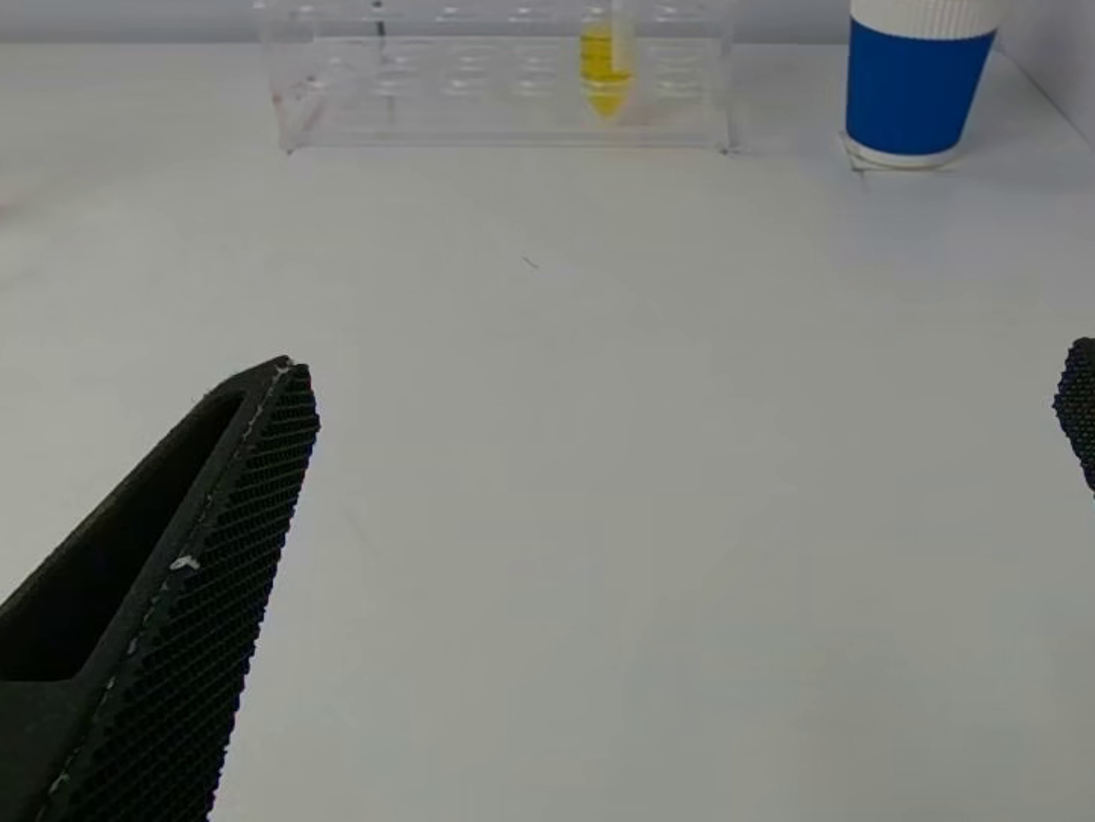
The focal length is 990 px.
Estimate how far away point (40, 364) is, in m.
0.37
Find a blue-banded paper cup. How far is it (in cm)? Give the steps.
Location: (924, 26)
Edges: (849, 54), (984, 60)
Apparent size = sqrt((984 - 849)^2 + (60 - 54)^2) = 135 px
Real size: about 6.3 cm
Depth = focal length * real size / apparent size = 990 * 6.3 / 135 = 46.2 cm
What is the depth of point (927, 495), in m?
0.32
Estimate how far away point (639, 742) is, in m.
0.24
